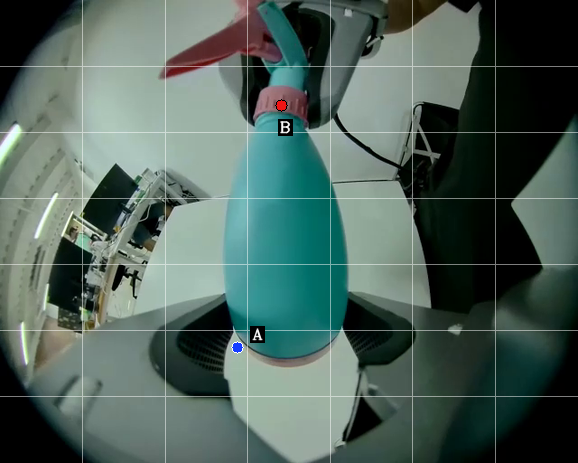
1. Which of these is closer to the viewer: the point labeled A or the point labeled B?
The point labeled B.
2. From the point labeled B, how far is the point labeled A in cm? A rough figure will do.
31 cm.
